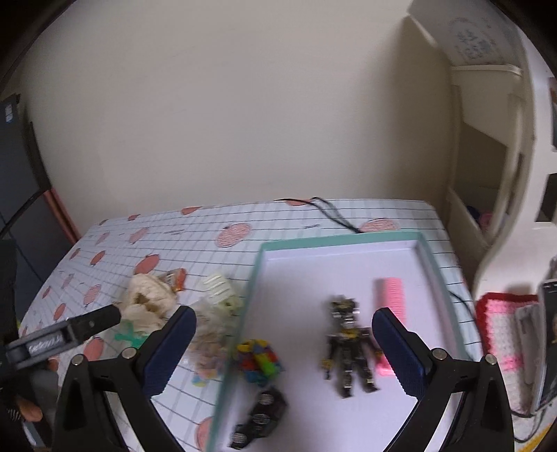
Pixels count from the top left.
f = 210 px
[request] Along the viewing direction, how far away is the point at (142,212)?
[reply] around 70.3 cm
[request] Which would the camera see as farther away: the point at (379,410) or the point at (396,80)?
[reply] the point at (396,80)
[request] Is the separation between the point at (203,266) and the camera under 20 cm?
[reply] nope
[request] Depth of the point at (287,348) from the viewer?
[reply] around 20.6 cm
[request] Tell me the distance between the point at (396,80) and the point at (379,410).
[reply] around 50.2 cm
